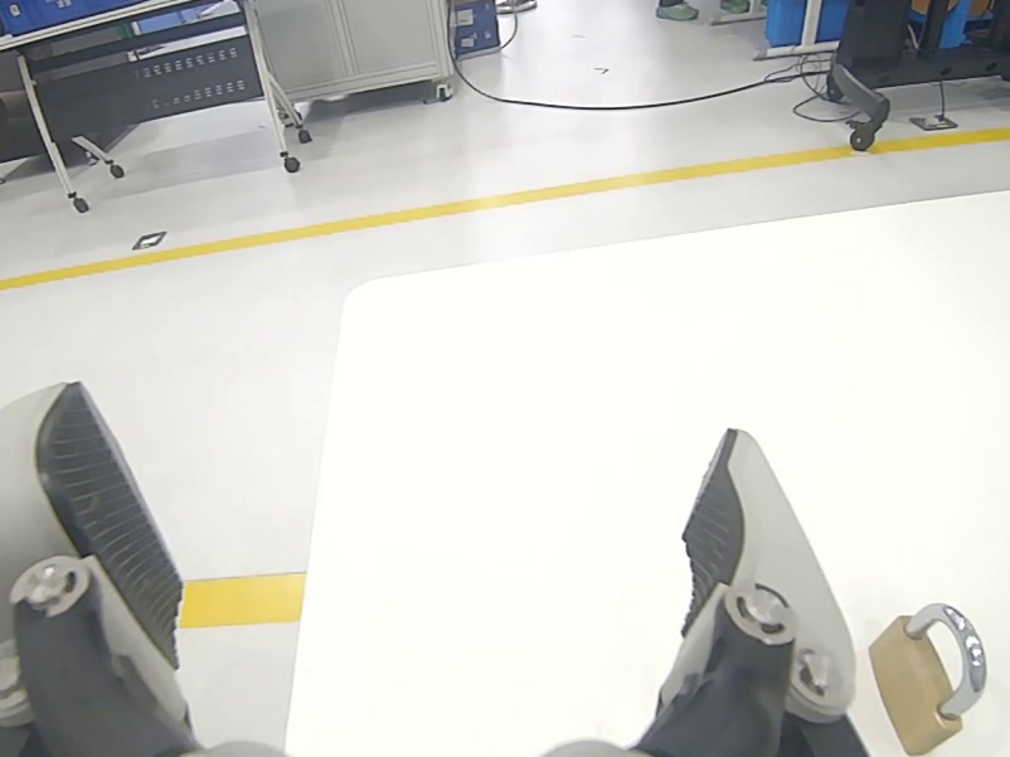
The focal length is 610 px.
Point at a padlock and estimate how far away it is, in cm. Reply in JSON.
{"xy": [926, 708], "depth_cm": 21.6}
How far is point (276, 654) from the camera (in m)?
1.066
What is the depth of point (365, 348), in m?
0.459
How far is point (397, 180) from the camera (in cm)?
240.7
